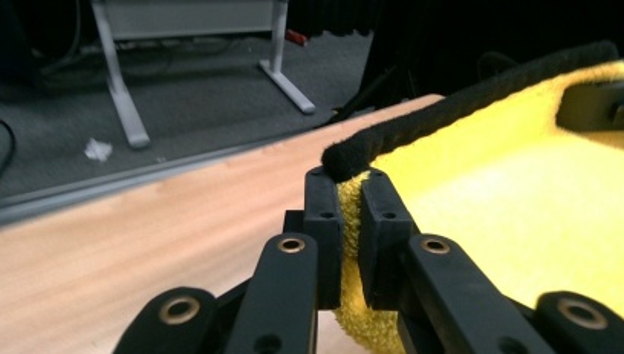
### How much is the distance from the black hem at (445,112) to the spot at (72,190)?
I get 122cm.

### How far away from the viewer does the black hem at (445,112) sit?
It's about 13cm away.

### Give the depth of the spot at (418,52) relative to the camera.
136cm from the camera.

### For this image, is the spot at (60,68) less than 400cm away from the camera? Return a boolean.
true

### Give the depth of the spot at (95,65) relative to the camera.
Estimated at 156cm.

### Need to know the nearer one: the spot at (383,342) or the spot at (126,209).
The spot at (383,342) is the nearer one.

